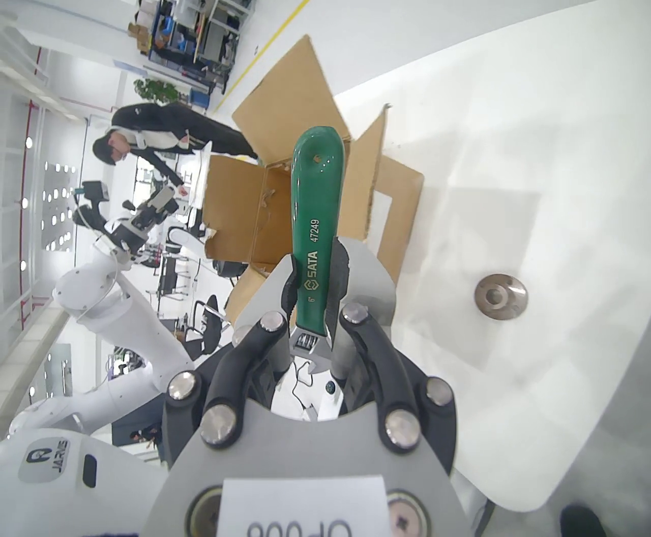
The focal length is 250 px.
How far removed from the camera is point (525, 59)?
27.0cm

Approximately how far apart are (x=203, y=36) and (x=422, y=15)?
17.449ft

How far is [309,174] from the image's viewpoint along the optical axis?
0.096 meters

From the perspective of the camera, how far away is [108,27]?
419.9 cm

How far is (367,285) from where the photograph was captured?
0.096m

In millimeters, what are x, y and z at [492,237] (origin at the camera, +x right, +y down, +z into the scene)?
(230, -30, 300)

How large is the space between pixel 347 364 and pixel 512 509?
366mm

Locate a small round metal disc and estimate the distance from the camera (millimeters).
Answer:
[501,295], 277 millimeters

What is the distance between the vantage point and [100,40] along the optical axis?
13.771 feet

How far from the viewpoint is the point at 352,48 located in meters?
1.537

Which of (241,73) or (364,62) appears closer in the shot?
(364,62)

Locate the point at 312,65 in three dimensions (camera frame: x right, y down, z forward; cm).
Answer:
(-0.1, -22.2, 26.6)

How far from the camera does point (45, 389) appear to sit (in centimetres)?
518.2

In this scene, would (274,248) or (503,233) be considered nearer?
(503,233)

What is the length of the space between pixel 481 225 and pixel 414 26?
143.7cm

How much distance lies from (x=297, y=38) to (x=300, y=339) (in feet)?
10.173

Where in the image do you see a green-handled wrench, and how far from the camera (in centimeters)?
(318,223), 10.8 centimeters

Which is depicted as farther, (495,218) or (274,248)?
(274,248)

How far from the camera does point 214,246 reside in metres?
0.543
